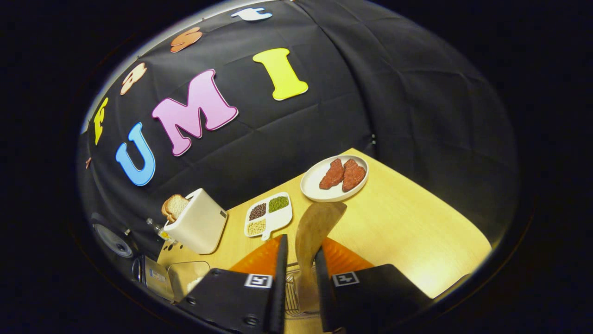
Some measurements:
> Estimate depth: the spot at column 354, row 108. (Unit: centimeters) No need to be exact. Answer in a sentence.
Measured from the camera, the spot at column 354, row 108 is 67 centimetres away.
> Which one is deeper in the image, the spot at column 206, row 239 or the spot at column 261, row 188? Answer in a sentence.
Of the pair the spot at column 261, row 188 and the spot at column 206, row 239, the one farther out is the spot at column 261, row 188.
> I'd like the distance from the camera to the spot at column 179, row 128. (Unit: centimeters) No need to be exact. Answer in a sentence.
In this image, the depth of the spot at column 179, row 128 is roughly 46 centimetres.
